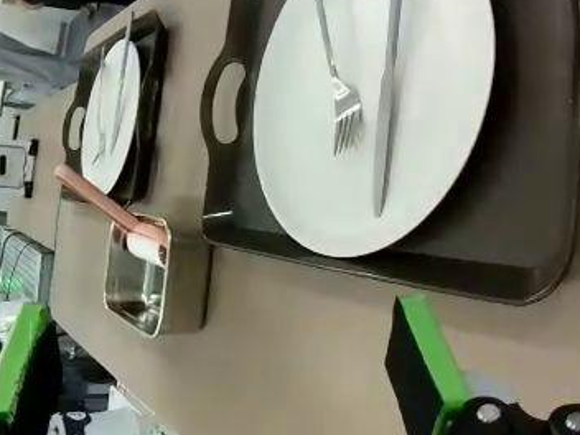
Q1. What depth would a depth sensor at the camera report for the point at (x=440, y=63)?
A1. 38.0 centimetres.

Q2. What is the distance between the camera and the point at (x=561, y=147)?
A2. 31.7 centimetres.

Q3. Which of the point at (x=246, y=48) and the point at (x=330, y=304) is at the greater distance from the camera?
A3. The point at (x=246, y=48).

